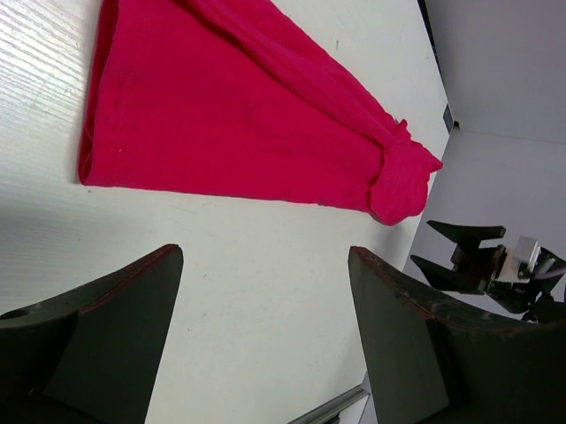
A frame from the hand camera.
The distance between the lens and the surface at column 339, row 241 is 53.4 cm.
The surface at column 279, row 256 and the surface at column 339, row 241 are 14.7 cm apart.
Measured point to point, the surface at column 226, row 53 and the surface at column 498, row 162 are 84.5 cm apart.
